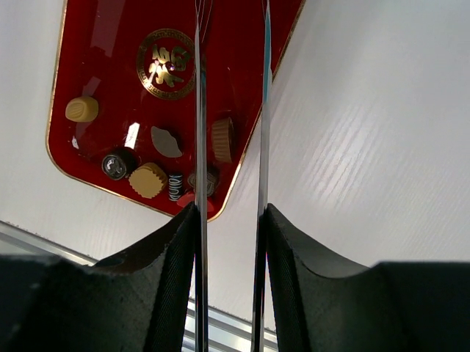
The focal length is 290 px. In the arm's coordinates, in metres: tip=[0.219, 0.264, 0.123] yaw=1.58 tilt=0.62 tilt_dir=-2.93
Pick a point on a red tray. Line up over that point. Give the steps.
Red tray: at (110, 36)
Spot straight below the gripper: (250, 163)
Error right in the picture ≈ -0.116 m
Error up in the picture ≈ 0.105 m
Picture right, in the arm's axes = (cos(yaw), sin(yaw)) = (cos(1.58), sin(1.58)) = (-0.009, 1.000)
Picture up, in the arm's axes = (-sin(yaw), cos(yaw)) = (-1.000, -0.009)
Move = error right * picture right + error up * picture up = -0.116 * (-0.009, 1.000) + 0.105 * (-1.000, -0.009) = (-0.104, -0.117) m
New position = tip + move = (0.219, 0.264) + (-0.104, -0.117) = (0.115, 0.147) m
Length of the move = sqrt((-0.104)^2 + (-0.117)^2) = 0.157 m
Lined up to begin with (within 0.02 m)? 0.157 >= 0.02, so no
